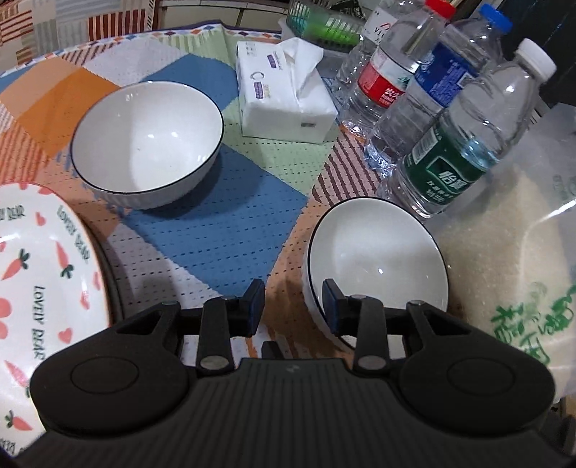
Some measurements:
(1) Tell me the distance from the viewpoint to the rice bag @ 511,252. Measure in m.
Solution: 0.132m.
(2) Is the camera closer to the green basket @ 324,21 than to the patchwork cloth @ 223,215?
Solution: No.
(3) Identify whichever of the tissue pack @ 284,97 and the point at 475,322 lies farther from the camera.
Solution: The tissue pack @ 284,97.
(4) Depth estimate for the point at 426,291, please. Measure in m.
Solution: 0.189m.
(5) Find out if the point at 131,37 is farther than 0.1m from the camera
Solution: Yes.
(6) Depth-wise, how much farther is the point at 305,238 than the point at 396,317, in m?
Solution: 0.140m.
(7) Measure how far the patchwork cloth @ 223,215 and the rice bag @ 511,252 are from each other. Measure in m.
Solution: 0.219m.
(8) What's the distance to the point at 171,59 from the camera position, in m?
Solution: 0.295m.
